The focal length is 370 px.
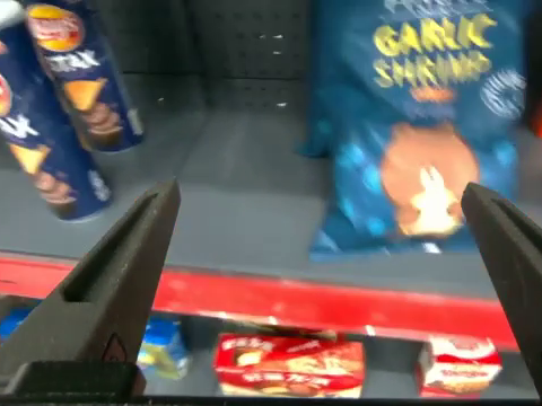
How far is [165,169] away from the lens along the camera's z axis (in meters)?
0.477

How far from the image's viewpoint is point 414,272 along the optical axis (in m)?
0.328

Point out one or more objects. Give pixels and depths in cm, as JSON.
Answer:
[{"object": "blue bag", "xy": [418, 123], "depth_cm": 31.6}]

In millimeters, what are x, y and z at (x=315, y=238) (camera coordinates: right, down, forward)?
(44, 34, 358)

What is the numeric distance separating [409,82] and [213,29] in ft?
0.962

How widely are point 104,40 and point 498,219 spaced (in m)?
0.458

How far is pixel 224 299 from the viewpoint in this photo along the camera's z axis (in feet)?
1.183

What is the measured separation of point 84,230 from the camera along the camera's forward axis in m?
0.411

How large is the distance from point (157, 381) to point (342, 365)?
0.347m

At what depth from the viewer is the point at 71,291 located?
8.1cm

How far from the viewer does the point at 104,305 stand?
0.077 meters

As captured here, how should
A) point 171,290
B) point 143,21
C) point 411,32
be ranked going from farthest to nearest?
point 143,21 → point 171,290 → point 411,32

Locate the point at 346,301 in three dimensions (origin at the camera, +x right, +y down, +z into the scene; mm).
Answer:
(68, 89, 333)

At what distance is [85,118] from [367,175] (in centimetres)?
35.0

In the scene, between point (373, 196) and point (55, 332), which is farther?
point (373, 196)

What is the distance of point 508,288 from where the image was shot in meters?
0.092

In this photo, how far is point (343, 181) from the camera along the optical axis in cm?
32.9

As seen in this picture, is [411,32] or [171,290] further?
[171,290]
